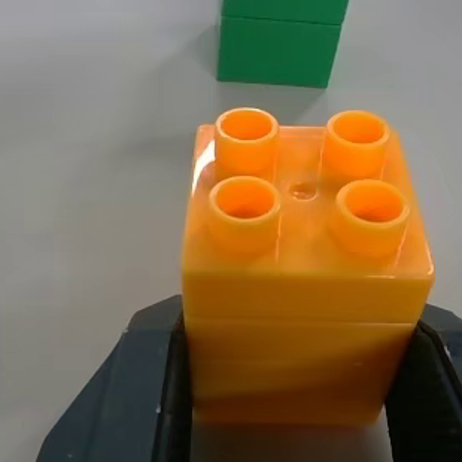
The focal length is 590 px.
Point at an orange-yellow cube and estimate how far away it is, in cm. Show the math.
Position in the image: (306, 277)
Edges: (181, 265), (433, 271)
Apparent size = √((433 - 181)² + (271 - 265)²) = 252 px
Physical size ≈ 3.2 cm
Distance = focal length × physical size / apparent size = 590 × 3.2 / 252 = 7.5 cm
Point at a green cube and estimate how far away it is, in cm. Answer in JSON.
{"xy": [289, 8], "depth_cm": 16.8}
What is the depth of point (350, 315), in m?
0.080
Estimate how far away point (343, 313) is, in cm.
7.9
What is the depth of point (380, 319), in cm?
8.0
